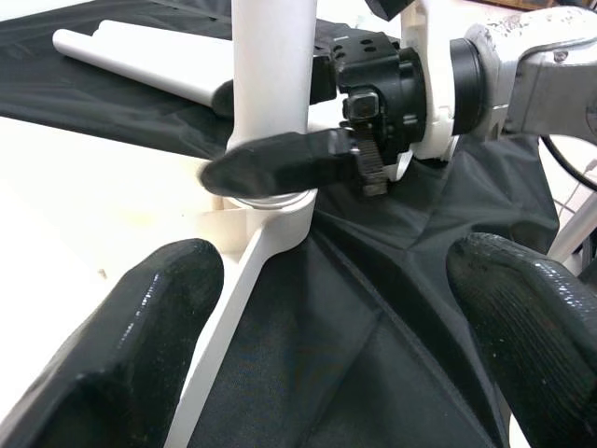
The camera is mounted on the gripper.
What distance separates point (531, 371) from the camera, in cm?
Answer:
About 6.6 cm from the camera.
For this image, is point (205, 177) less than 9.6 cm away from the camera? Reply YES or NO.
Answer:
NO
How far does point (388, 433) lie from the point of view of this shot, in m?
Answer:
Looks like 0.165 m.
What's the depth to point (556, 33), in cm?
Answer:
Its depth is about 16.1 cm.
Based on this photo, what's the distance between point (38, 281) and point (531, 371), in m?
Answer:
Around 0.234 m, point to point.
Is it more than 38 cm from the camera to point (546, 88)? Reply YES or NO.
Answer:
NO
